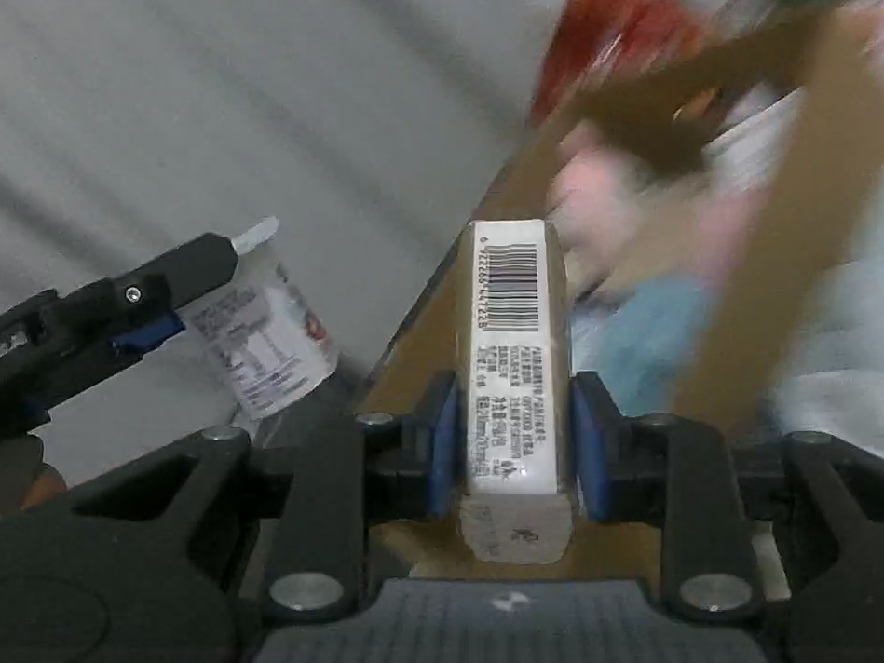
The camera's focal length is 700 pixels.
- The barcode seen at (509, 267) is how far from the cardboard box seen at (850, 128)? A rough figure will do. Tell me briefly.
- About 30 centimetres apart.
- Estimate depth: the cardboard box seen at (850, 128). A rough figure will do. Tell me briefly.
- Depth: 36 centimetres.
- What's the camera's distance to the barcode? A rough figure will do. Tell me briefly.
- Roughly 14 centimetres from the viewpoint.
- Does the barcode stretch wider than 3 centimetres? Write 1 for yes and 0 for no.
- 0
